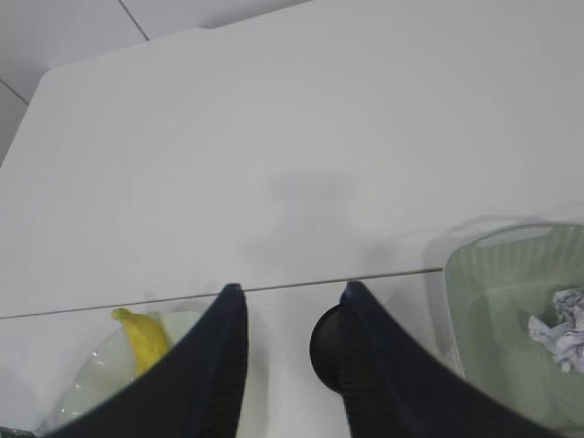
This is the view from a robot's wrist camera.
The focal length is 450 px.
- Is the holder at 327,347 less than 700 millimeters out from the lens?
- Yes.
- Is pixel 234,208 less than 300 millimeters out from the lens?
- No.
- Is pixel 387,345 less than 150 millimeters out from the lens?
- Yes.
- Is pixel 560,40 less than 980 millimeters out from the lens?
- Yes.
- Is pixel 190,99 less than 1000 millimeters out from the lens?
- Yes.
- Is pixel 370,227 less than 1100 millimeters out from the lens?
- Yes.
